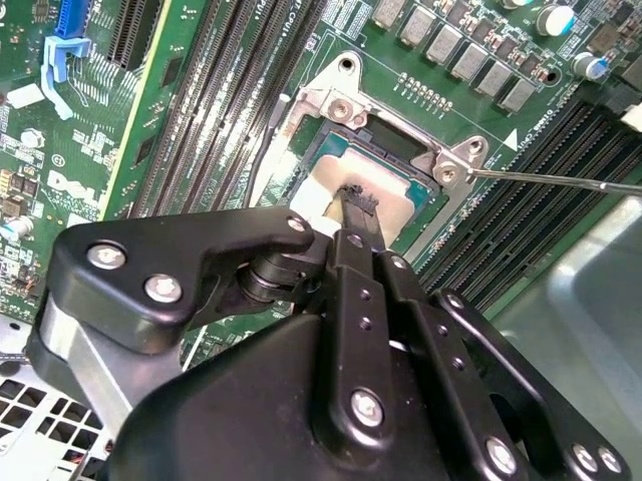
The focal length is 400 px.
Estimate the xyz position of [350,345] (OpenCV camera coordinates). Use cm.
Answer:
(0.6, 2.0, 7.4)

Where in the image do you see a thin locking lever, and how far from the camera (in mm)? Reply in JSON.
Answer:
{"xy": [562, 180], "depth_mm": 110}

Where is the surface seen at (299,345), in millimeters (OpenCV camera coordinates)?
(-4, 21, 77)

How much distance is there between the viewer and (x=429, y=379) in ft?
0.270

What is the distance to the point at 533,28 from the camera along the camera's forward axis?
0.127 metres

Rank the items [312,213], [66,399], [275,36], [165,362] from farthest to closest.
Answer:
[66,399] > [312,213] > [275,36] > [165,362]

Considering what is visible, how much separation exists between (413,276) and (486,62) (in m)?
0.073

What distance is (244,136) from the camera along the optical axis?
147 millimetres

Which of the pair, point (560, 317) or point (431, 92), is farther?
point (560, 317)

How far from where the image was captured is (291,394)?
6.6 cm

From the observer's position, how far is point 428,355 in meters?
0.086

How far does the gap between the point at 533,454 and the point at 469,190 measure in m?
0.096

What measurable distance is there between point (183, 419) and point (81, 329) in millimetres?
29

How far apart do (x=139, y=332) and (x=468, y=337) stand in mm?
85

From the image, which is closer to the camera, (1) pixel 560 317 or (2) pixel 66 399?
(1) pixel 560 317

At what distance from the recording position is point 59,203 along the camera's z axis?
0.168m

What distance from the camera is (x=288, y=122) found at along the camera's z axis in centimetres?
14.5

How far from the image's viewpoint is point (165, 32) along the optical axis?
0.106 meters
